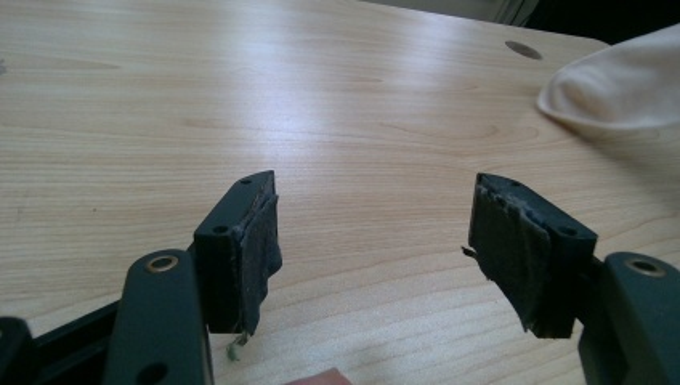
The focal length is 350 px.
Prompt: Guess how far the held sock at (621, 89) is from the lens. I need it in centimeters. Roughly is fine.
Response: 28

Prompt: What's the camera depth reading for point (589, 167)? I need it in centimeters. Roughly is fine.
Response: 25

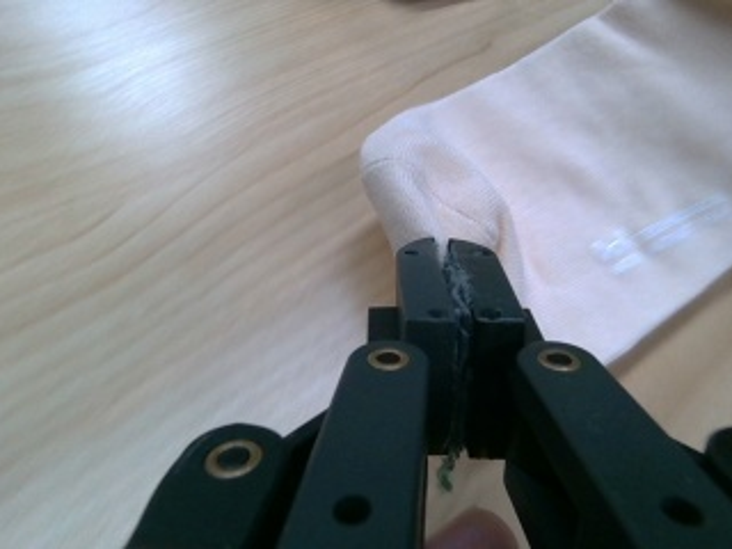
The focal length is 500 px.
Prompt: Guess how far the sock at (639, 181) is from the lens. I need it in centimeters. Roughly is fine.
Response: 17

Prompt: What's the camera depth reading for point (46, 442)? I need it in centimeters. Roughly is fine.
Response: 11

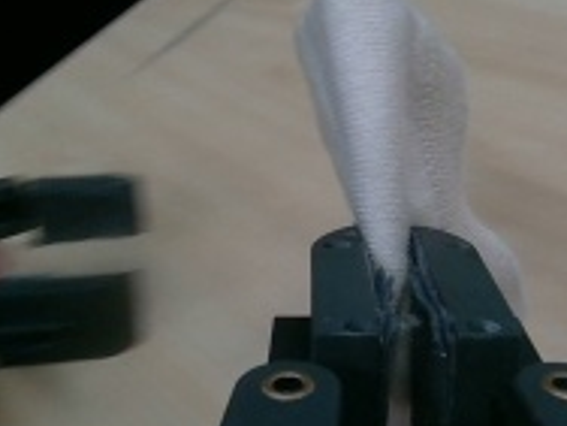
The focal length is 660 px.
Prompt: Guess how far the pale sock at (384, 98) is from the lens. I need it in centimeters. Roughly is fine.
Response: 11

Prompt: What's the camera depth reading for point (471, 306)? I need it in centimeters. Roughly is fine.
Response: 8

